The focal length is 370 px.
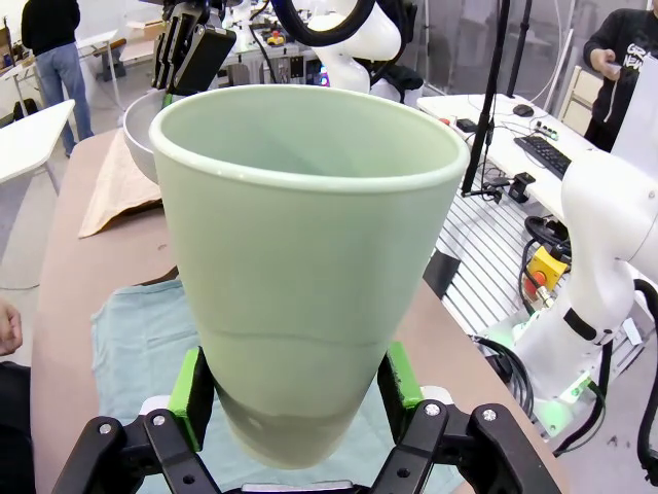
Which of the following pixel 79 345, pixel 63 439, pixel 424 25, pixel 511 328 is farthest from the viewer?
pixel 424 25

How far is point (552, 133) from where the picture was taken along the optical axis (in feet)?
3.66

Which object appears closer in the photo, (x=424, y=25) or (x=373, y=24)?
(x=373, y=24)

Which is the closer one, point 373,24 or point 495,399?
point 495,399

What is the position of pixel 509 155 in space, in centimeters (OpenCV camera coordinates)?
(56.9, -30.0, 100.4)

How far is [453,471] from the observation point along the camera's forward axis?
1.121 feet

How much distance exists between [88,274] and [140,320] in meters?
0.17

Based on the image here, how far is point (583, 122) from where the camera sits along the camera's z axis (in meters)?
2.13

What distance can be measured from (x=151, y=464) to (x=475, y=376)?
0.43 meters

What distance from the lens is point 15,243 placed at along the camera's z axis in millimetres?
1797

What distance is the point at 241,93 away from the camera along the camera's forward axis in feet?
0.33

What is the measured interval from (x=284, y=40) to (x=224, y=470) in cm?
246.3

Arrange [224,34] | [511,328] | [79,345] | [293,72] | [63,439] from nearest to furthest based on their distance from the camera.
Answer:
[224,34] < [63,439] < [79,345] < [511,328] < [293,72]

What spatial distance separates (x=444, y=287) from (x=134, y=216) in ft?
2.00

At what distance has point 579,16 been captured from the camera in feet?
6.38

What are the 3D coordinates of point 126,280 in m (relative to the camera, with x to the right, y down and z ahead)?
(-0.303, 0.039, 0.527)

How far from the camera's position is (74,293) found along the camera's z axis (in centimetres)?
50.3

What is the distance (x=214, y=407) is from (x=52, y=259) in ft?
1.42

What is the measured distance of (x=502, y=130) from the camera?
1.12 m

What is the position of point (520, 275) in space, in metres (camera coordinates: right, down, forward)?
(0.400, 0.040, 0.676)

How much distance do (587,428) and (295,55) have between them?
2.46 meters

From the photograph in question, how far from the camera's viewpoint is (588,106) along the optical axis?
6.881ft
